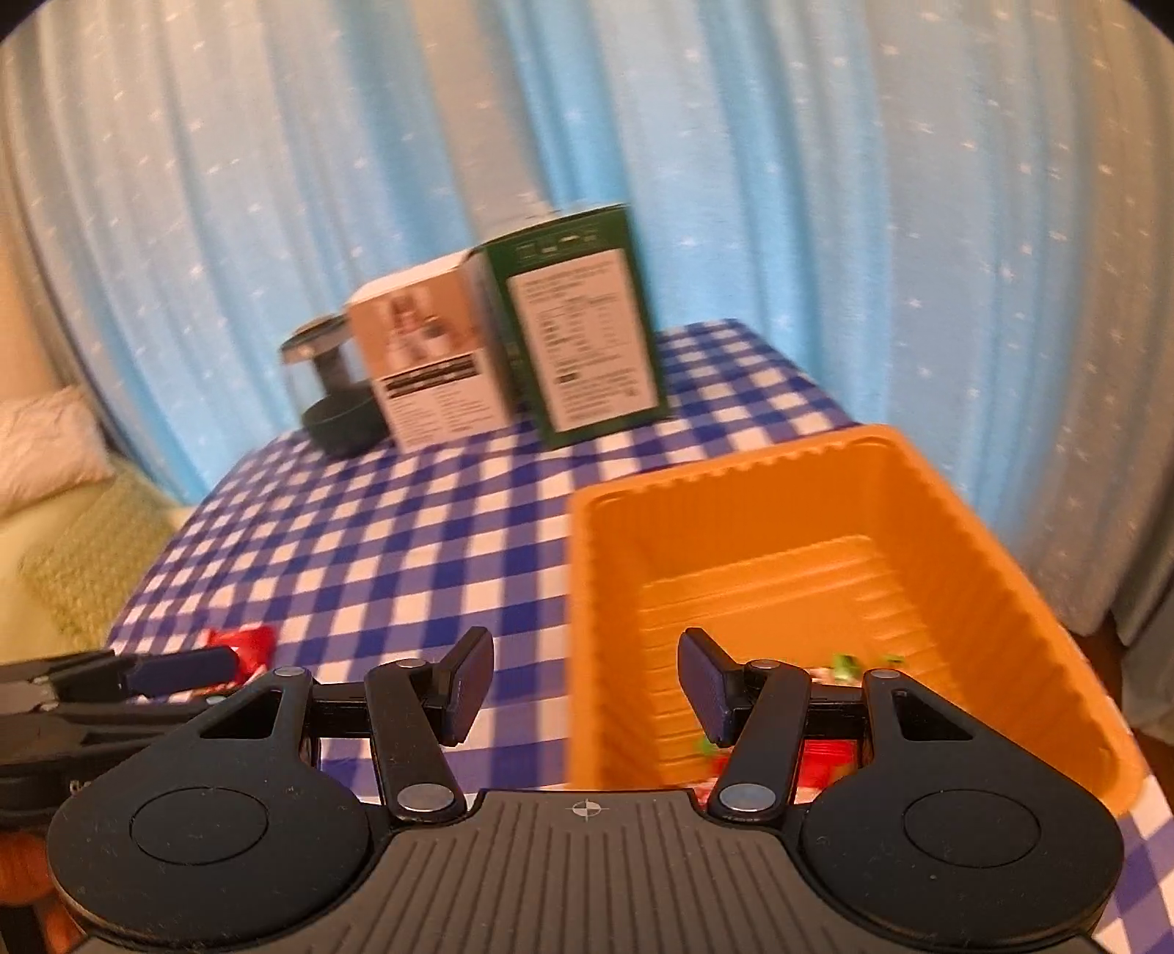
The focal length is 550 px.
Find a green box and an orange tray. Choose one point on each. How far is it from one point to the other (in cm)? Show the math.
Green box: pixel (564, 282), depth ~ 43.4 cm
Orange tray: pixel (805, 551), depth ~ 33.5 cm
Gap across the image ~ 26.8 cm
Depth gap = 43.4 - 33.5 = 9.9 cm
Total distance = sqrt(gap across the image**2 + depth gap**2) = sqrt(26.8**2 + 9.9**2) = 28.6 cm
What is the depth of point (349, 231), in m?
0.74
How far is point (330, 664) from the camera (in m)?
0.36
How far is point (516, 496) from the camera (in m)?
0.47
